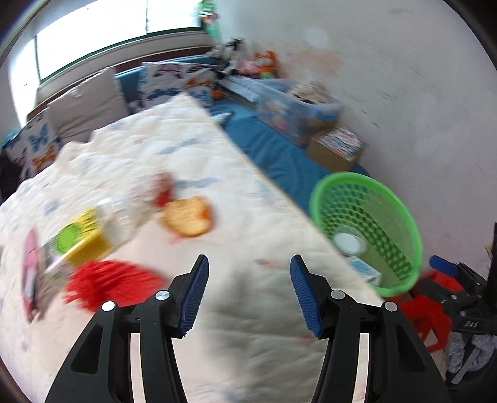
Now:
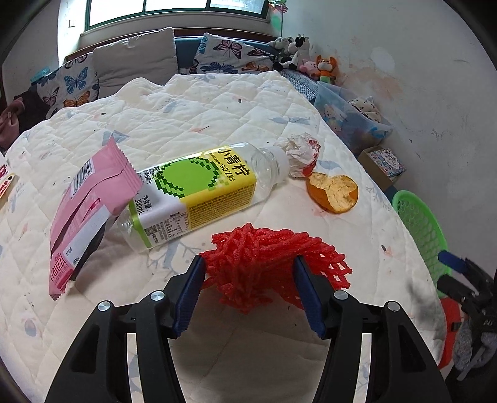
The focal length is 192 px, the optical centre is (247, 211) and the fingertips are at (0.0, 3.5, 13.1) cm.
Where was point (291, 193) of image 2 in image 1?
[153, 227]
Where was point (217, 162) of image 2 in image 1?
[80, 224]
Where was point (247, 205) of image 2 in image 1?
[111, 247]
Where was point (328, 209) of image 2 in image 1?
[186, 234]
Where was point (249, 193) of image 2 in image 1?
[103, 240]
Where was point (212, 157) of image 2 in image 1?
[78, 221]
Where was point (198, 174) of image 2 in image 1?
[68, 237]
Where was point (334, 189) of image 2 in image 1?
[185, 213]
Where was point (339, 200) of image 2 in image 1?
[192, 223]
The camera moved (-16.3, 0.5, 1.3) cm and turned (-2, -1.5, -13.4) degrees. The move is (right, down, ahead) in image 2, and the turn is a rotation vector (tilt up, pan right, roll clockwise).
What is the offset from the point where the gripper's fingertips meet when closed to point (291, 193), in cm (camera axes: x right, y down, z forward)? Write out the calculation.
In image 1: (153, 227)
Lens distortion: too large to triangulate
Estimated depth ≈ 20.8 cm
Right of the camera = (x − centre x) × depth ÷ focal length = (291 − 247) × 20.8 ÷ 192 = 4.8 cm
Down from the camera = (y − centre y) × depth ÷ focal length = (193 − 211) × 20.8 ÷ 192 = -2.0 cm
From the fingertips = (right, down, depth) − fingertips = (4.8, -2.0, 20.8) − (0.0, 3.5, 13.1) = (4.8, -5.5, 7.7) cm
Would the fingertips close on that exact spot? no
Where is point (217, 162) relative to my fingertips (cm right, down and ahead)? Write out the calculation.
In image 1: (80, 224)
Lens distortion: too large to triangulate
Estimated depth ≈ 15.0 cm
Right of the camera ≈ -2.4 cm
Down from the camera ≈ -4.0 cm
From the fingertips = (right, down, depth) − fingertips = (-2.4, -4.0, 15.0) − (0.0, 3.5, 13.1) = (-2.4, -7.5, 1.9) cm
Would the fingertips close on that exact spot? no
